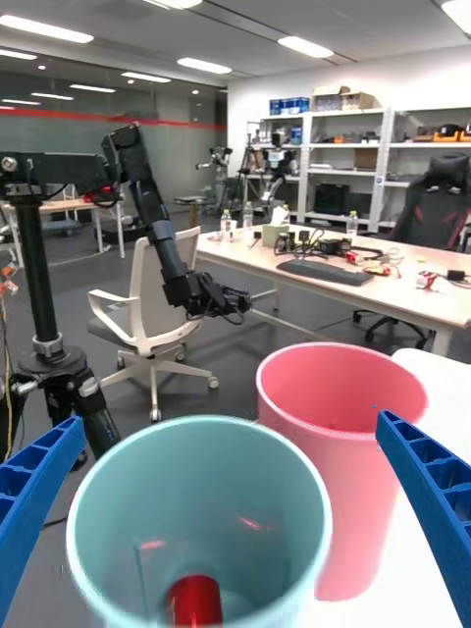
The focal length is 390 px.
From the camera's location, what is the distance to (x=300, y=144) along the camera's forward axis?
7.198 meters

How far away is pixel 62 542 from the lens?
56.46 inches

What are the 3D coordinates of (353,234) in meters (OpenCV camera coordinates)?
(0.726, -0.497, 2.330)

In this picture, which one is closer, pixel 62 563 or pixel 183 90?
pixel 62 563

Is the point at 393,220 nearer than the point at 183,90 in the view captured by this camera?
Yes

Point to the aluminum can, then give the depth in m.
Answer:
(194, 601), 0.312 m

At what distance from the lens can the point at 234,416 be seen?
209.1 cm

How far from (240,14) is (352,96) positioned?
254.1 centimetres

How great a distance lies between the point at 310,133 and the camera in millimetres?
7013

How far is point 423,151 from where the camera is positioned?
6208 mm

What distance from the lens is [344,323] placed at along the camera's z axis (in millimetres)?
3205

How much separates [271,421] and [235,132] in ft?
28.446

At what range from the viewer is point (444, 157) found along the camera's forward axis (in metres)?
2.689

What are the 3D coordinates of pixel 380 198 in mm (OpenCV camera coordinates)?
(2484, -1992, 6515)

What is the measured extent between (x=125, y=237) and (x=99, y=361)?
3643mm

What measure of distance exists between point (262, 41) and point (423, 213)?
4.398 m

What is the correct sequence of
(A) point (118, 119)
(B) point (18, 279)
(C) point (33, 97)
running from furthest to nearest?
(A) point (118, 119), (C) point (33, 97), (B) point (18, 279)

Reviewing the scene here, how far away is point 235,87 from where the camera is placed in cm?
780.5
